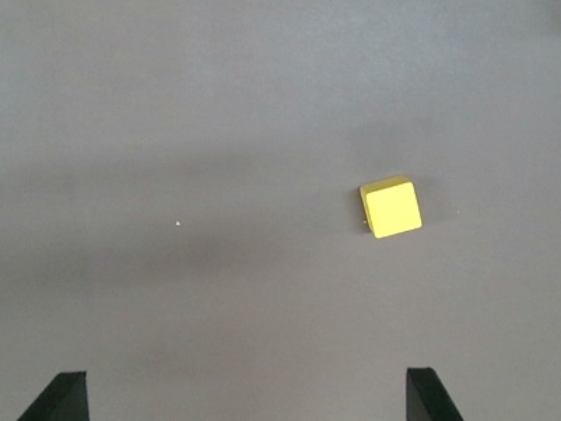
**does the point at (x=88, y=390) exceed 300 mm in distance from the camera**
Yep.

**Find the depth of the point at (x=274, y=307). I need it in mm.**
625 mm.

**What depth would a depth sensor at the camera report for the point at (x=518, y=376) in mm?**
637 mm.

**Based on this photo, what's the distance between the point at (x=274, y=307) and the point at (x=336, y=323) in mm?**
73 mm.

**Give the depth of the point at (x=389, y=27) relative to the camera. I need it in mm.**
557 mm.

